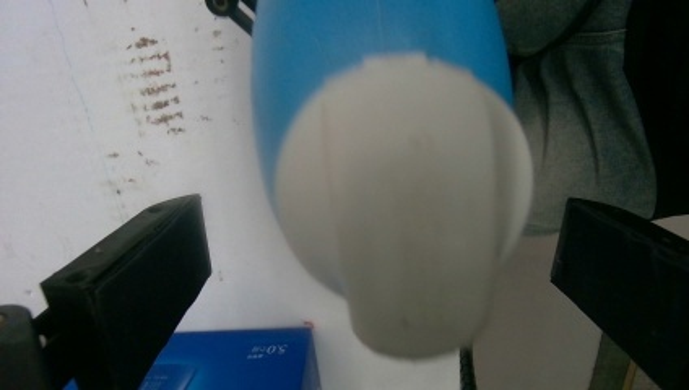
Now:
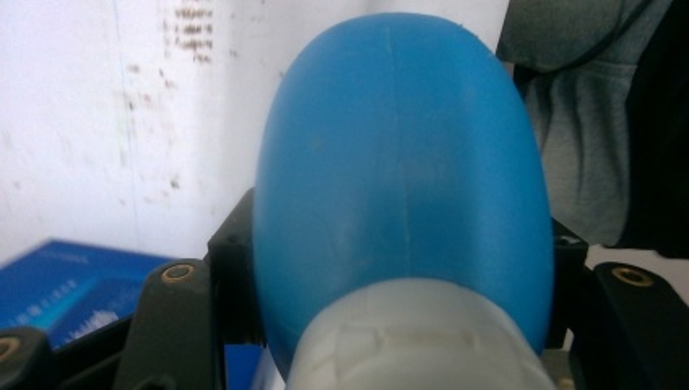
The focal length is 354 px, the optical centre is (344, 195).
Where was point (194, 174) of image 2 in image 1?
hidden
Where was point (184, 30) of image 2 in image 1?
[152, 107]
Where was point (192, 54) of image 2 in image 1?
[165, 128]
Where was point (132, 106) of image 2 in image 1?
[119, 192]
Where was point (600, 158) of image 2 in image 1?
[611, 131]
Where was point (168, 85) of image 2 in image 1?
[149, 163]
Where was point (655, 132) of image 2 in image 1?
[664, 92]
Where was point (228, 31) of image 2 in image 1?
[195, 98]
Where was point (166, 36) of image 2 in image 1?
[137, 117]
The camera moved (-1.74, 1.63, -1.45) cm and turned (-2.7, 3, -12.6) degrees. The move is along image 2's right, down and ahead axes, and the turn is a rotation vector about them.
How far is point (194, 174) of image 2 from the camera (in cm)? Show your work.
Same point in image 1: hidden, so can't triangulate
Depth ≈ 31.7 cm
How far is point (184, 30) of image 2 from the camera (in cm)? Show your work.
Same point in image 1: (152, 107)
Lens distortion: small
With the camera's turn undone = (152, 107) rotated by (2.7, -3, 12.6) degrees = (151, 42)
Disparity in x = 151 − 184 = -33 px
Pixels from centre = 151 − 344 = -193 px
Depth = (focal length × move right − pixels from centre × move ahead) / disparity = (354 × (-1.74) − (-193) × (-1.45)) / (-33) = (-615.96 − 279.85) / (-33) = -895.81 / (-33) = 27.1 cm
